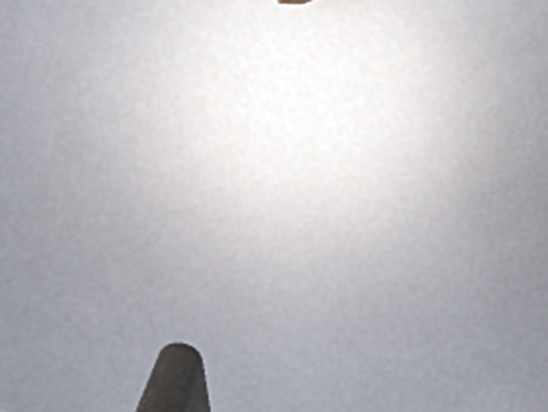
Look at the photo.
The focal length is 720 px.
the spot at pixel (78, 96) depth estimate:
36.5 cm
the spot at pixel (361, 2) depth estimate:
30.6 cm
the spot at pixel (539, 40) depth estimate:
28.4 cm
the spot at pixel (424, 190) depth estimate:
31.5 cm
the spot at pixel (389, 102) depth estimate:
31.1 cm
